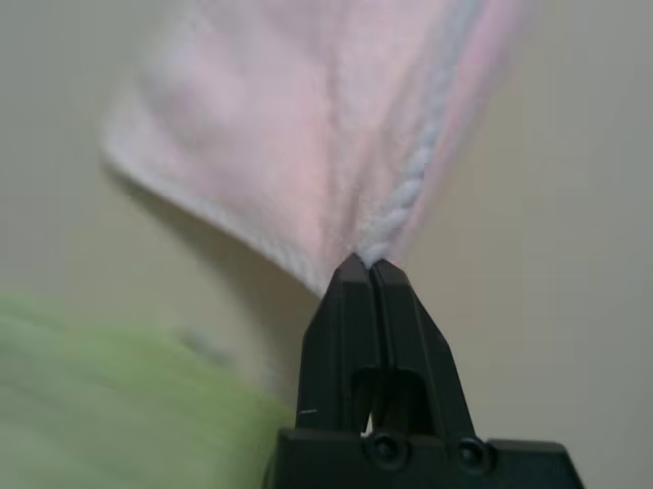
> Can you measure the point at x=532, y=426 to the point at x=295, y=341? Answer in cm. Number only.
10.6
> How far is the point at x=401, y=397 away from the point at x=533, y=118? Answer in cm. Number only.
17.1
> In this image, is the point at x=532, y=426 over 11 centimeters away from the camera?
yes
> Of the point at x=533, y=118 and the point at x=401, y=397, which sits deeper in the scene?
point at x=533, y=118
> Distance between the point at x=104, y=380 and the point at x=497, y=35 please
Answer in cm. Number only.
25.4
> Pick the farther one: the point at x=465, y=444 or the point at x=104, y=380.
point at x=104, y=380
> What's the distance from my viewpoint to the point at x=295, y=341? Answer in cm. Number only.
18.9
> How far away does the point at x=497, y=35 sit from the point where this was shot? Answer in cm. Number only.
20.1
